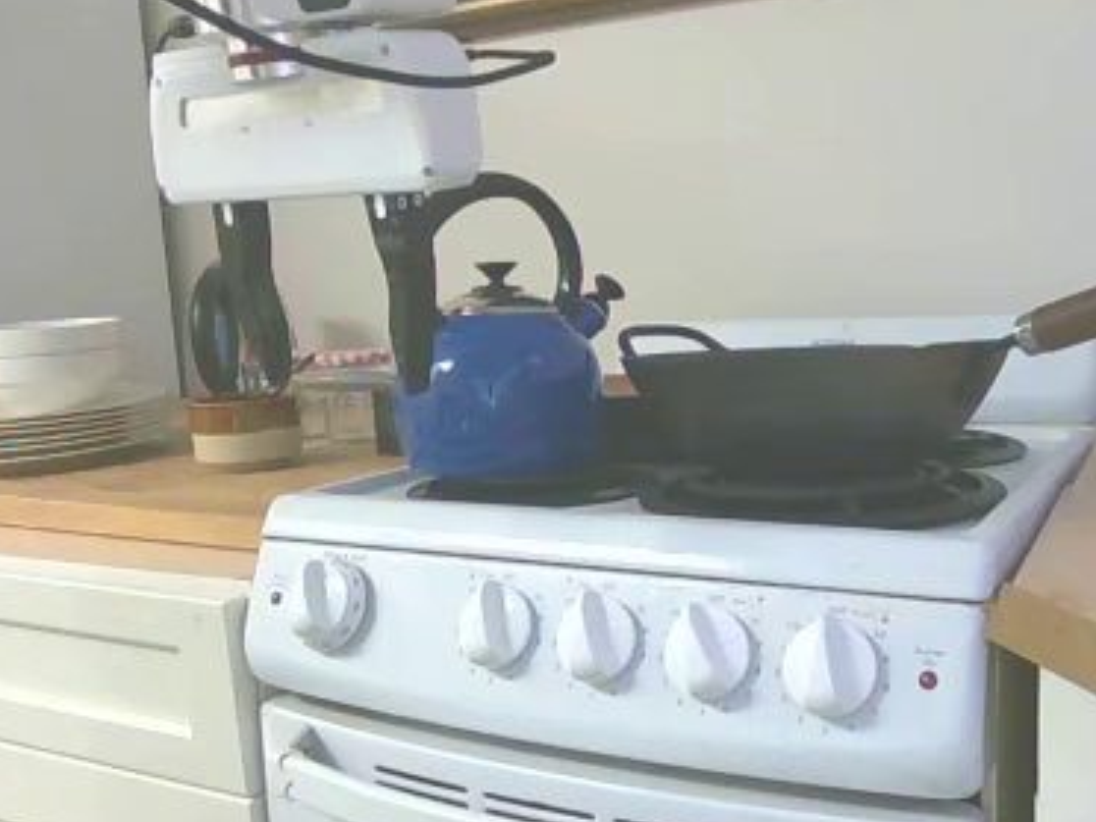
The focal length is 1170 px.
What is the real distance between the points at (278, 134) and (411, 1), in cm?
10.2
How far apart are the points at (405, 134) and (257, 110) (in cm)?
9.8
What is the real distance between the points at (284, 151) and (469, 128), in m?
0.101
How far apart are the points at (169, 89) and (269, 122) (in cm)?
7.3
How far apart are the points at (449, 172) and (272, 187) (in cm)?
10.8
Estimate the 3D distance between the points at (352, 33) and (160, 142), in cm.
16.0
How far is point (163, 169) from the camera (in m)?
0.621
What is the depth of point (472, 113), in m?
0.542
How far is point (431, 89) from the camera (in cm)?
51.9
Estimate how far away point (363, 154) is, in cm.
54.6
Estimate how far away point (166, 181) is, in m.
0.622
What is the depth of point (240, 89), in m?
0.581
